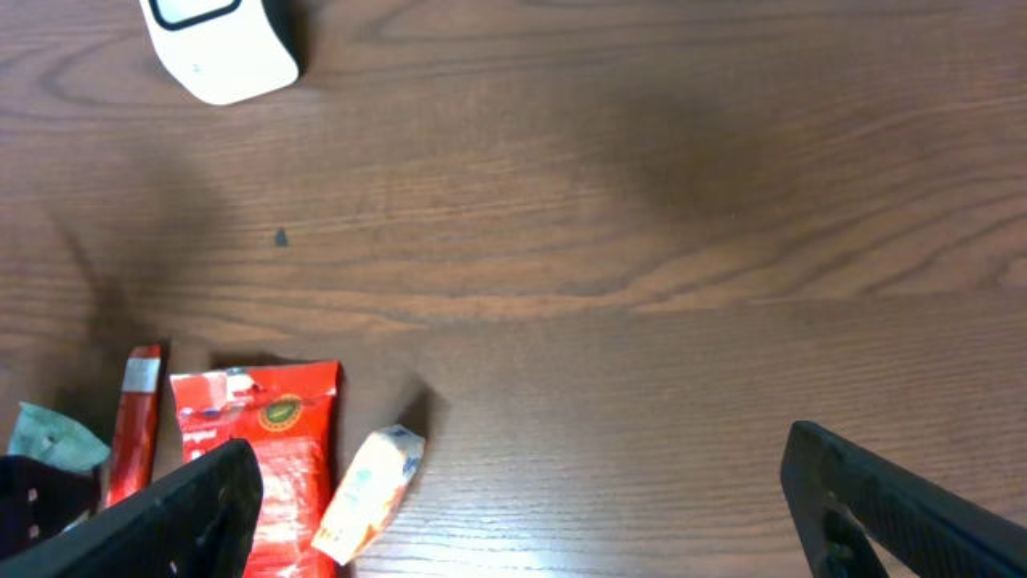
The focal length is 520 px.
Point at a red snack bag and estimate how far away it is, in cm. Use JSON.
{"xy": [259, 403], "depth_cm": 35.3}
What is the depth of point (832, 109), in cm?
35.1
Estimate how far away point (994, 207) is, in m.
0.324
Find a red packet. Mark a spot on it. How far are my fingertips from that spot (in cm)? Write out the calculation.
Where the fingertips would meet: at (507, 477), depth ≈ 9.5 cm
Red packet: at (137, 408), depth ≈ 37.2 cm
Ahead = object depth - fingertip depth = 37.2 - 9.5 = 27.7 cm
Right of the fingertips ≈ -26.8 cm
Down from the fingertips ≈ 5.3 cm
Distance = sqrt(ahead^2 + right^2 + down^2) = sqrt(27.7^2 + (-26.8)^2 + 5.3^2) = 38.9 cm
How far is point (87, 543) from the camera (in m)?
0.061
